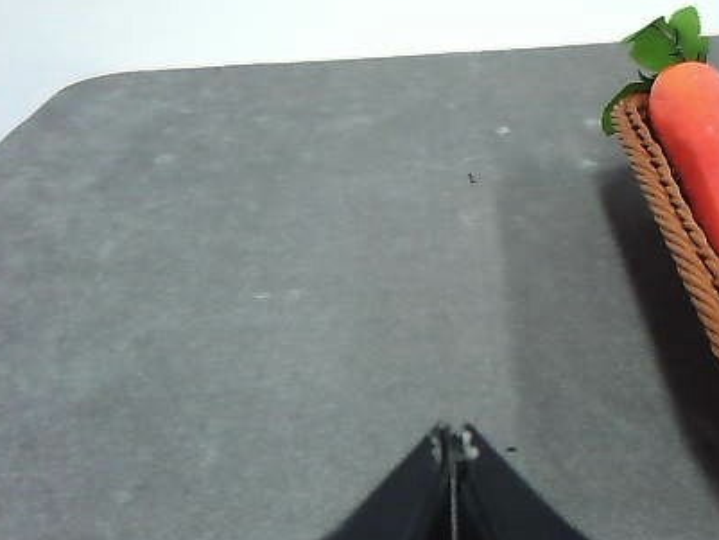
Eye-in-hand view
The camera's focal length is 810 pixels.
1. Tell me the distance from the camera to point x=716, y=56.
Roughly 65.2 centimeters.
2. How far is point x=522, y=417 from point x=716, y=56?
Roughly 47.7 centimeters.
3. closer to camera: point x=601, y=42 or point x=298, y=252?
Point x=298, y=252.
4. With point x=522, y=417 as zero, what's the depth of point x=2, y=219?
Roughly 19.2 centimeters.
5. Give me the depth of point x=431, y=409.
Roughly 31.6 centimeters.
